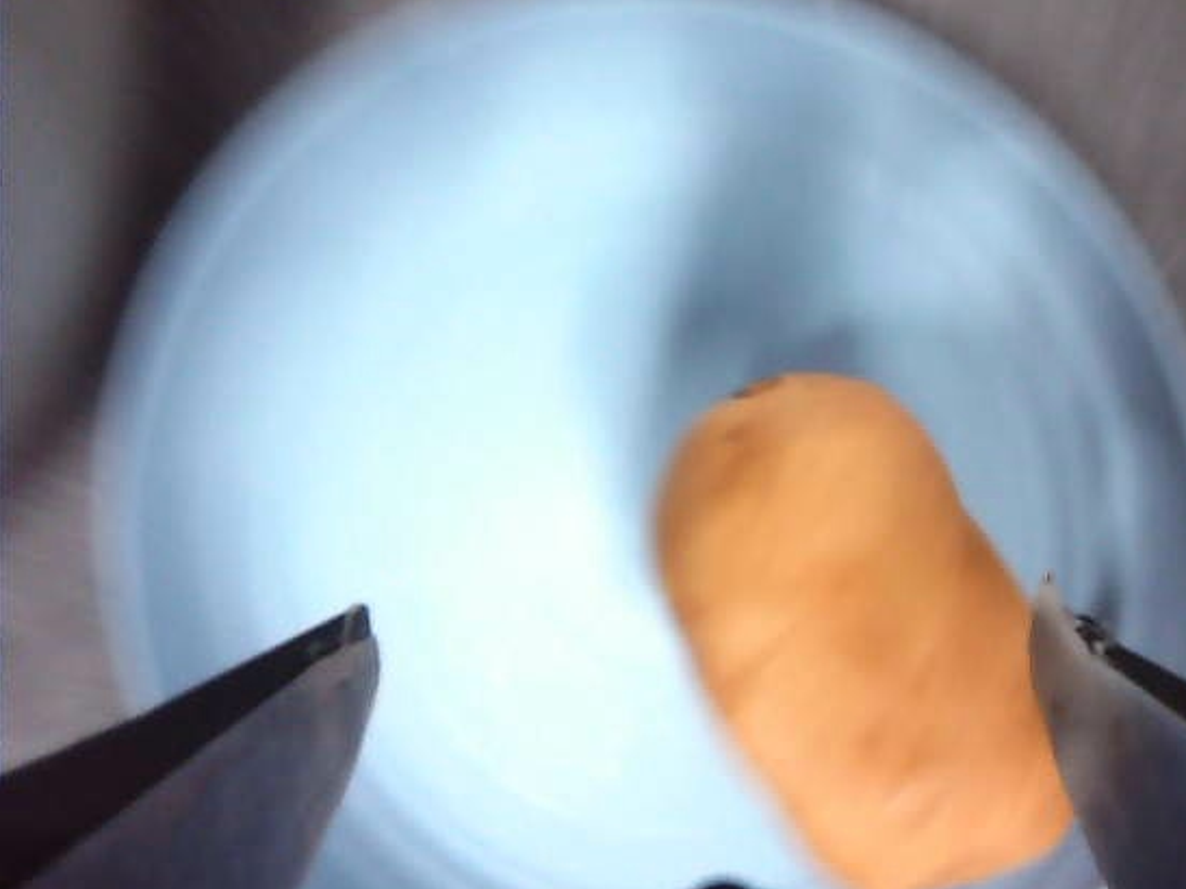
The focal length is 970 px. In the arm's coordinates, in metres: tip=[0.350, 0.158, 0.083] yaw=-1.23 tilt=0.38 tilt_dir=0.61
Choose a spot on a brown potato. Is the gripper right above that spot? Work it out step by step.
Brown potato: pixel (853, 614)
Spot straight below the gripper: (719, 608)
Error right in the image ~ 0.021 m
Error up in the image ~ 0.000 m
Image right, in the arm's axes = (cos(yaw), sin(yaw)) = (cos(-1.23), sin(-1.23)) = (0.334, -0.942)
Image up, in the arm's axes = (-sin(yaw), cos(yaw)) = (0.942, 0.334)
Move = error right * image right + error up * image up = 0.021 * (0.334, -0.942) + 0.000 * (0.942, 0.334) = (0.007, -0.020) m
New position = tip + move = (0.350, 0.158) + (0.007, -0.020) = (0.357, 0.138) m
Length of the move = sqrt(0.007**2 + (-0.020)**2) = 0.021 m
Lined up (within 0.02 m)? 0.021 >= 0.02, so no
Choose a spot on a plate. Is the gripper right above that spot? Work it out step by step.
Plate: pixel (588, 196)
Spot straight below the gripper: (719, 608)
Error right in the image ~ -0.030 m
Error up in the image ~ 0.073 m
Image right, in the arm's axes = (cos(yaw), sin(yaw)) = (cos(-1.23), sin(-1.23)) = (0.334, -0.942)
Image up, in the arm's axes = (-sin(yaw), cos(yaw)) = (0.942, 0.334)
Move = error right * image right + error up * image up = -0.030 * (0.334, -0.942) + 0.073 * (0.942, 0.334) = (0.059, 0.053) m
New position = tip + move = (0.350, 0.158) + (0.059, 0.053) = (0.409, 0.211) m
Length of the move = sqrt(0.059**2 + 0.053**2) = 0.079 m
Lined up (within 0.02 m)? 0.079 >= 0.02, so no
